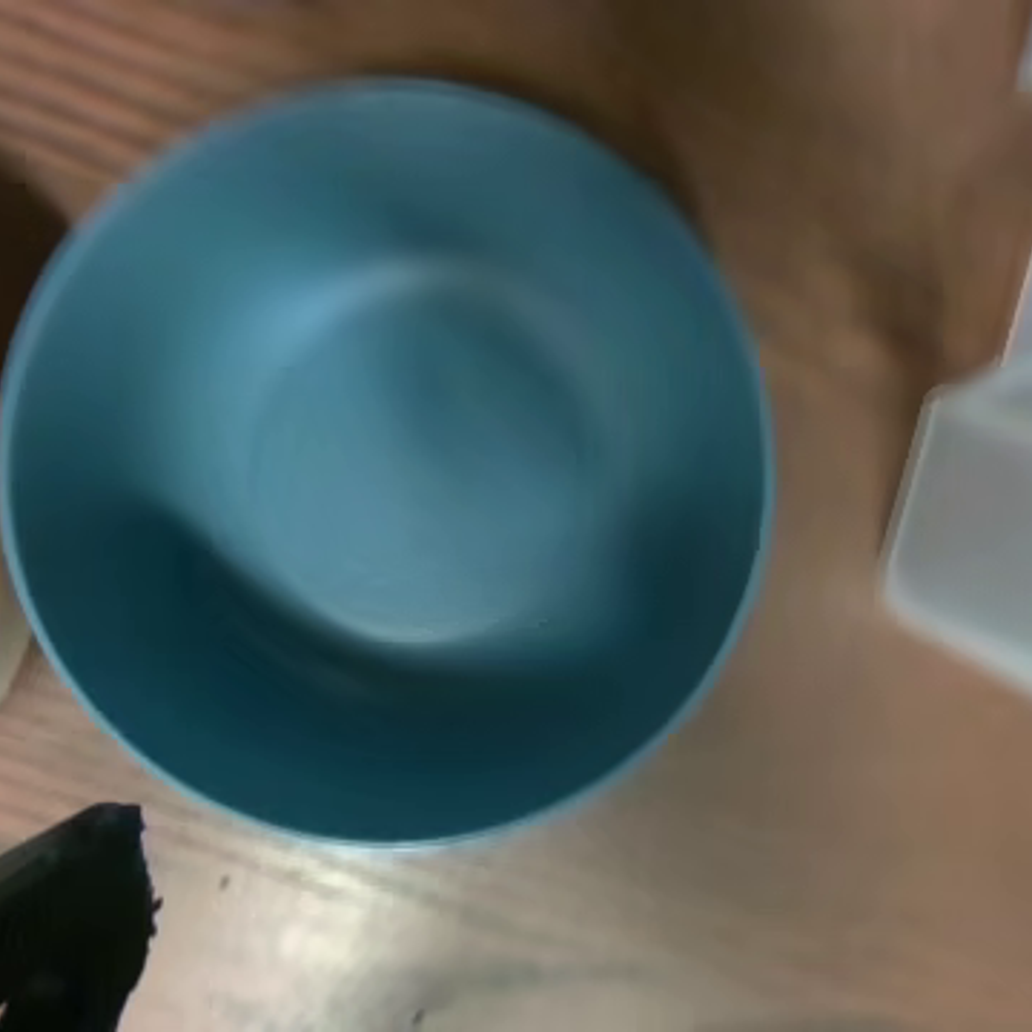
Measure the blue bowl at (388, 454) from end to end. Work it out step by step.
Actual size ≈ 16.6 cm
Opposite edges: (24, 601), (743, 331)
Size in the image = √((743 − 24)² + (601 − 331)²) = 768 px
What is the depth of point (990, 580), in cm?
28.8
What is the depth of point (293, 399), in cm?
26.4
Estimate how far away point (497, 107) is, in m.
0.20
